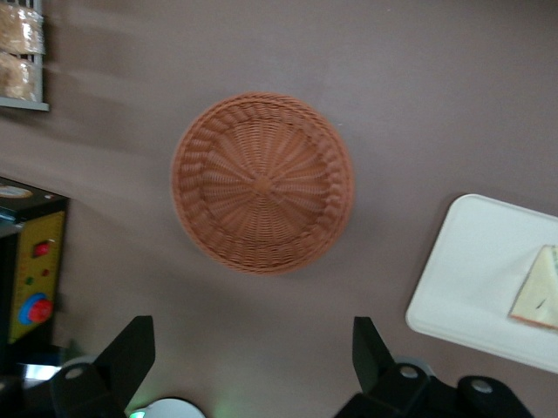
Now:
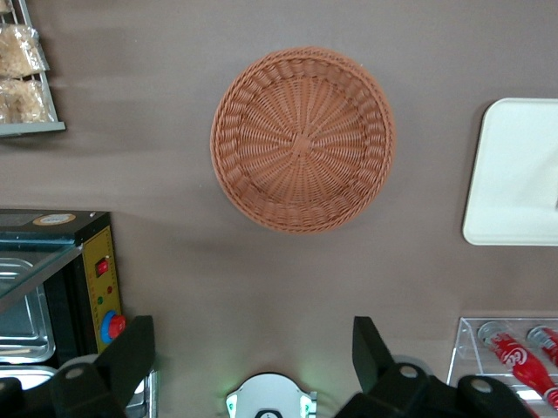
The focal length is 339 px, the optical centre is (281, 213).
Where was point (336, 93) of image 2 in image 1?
[307, 145]
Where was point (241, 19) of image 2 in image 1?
[235, 53]
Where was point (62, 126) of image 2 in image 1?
[45, 108]
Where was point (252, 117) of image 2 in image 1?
[222, 147]
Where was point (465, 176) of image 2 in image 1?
[420, 259]
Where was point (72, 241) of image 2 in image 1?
[12, 218]
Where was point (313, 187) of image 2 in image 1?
[265, 229]
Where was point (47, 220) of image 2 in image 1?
[3, 191]
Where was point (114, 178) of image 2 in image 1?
[82, 168]
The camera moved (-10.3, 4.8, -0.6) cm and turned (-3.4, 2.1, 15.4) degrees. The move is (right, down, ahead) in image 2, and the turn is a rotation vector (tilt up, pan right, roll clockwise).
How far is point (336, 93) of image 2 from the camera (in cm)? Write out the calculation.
Same point in image 1: (307, 145)
Lens distortion: small
Without the rotation = (307, 145) rotated by (3.4, -2.1, -15.4) degrees = (273, 121)
Disparity in x = 273 - 336 = -63 px
Pixels from centre = 273 - 281 = -8 px
Depth = (focal length · move right - pixels from centre · move ahead) / disparity = (339 · (-10.3) - (-8) · (-0.6)) / (-63) = (-3491.7 - 4.8) / (-63) = -3496.5 / (-63) = 55.5 cm
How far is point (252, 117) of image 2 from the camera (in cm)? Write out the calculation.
Same point in image 1: (222, 147)
Lens distortion: small
Without the rotation = (222, 147) rotated by (3.4, -2.1, -15.4) degrees = (190, 146)
Disparity in x = 190 - 252 = -62 px
Pixels from centre = 190 - 281 = -91 px
Depth = (focal length · move right - pixels from centre · move ahead) / disparity = (339 · (-10.3) - (-91) · (-0.6)) / (-62) = (-3491.7 - 54.6) / (-62) = -3546.3 / (-62) = 57.2 cm
